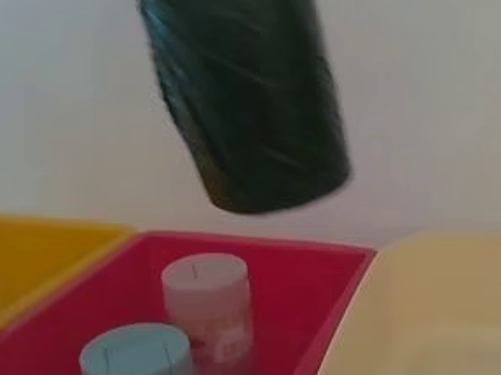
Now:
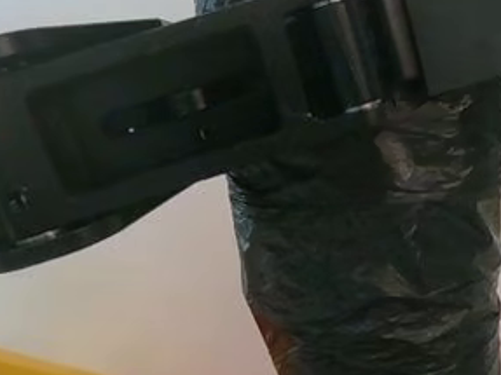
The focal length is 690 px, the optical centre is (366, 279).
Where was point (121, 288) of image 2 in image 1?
[106, 143]
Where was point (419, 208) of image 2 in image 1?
moved
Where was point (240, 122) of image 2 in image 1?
moved
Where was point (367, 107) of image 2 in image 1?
moved
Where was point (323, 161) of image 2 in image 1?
moved
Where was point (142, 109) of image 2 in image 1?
moved
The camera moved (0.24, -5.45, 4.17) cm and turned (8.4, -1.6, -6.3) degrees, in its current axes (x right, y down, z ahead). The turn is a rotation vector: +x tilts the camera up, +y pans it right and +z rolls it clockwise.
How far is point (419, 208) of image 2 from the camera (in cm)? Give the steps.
Same point in image 1: it moved, so can't triangulate
Depth ~ 11.9 cm
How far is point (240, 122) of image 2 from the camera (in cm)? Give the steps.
Same point in image 1: it moved, so can't triangulate
Depth ~ 10.2 cm
